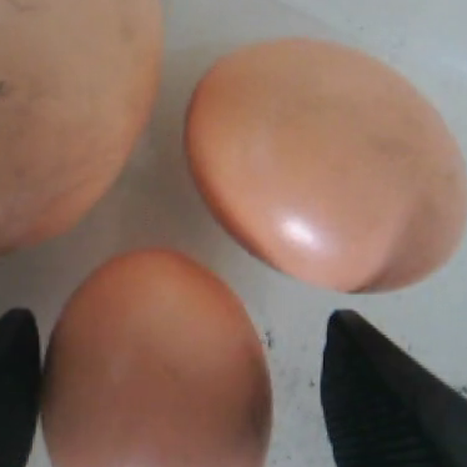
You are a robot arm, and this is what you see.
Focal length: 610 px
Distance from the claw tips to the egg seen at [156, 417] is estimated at 1.0in.
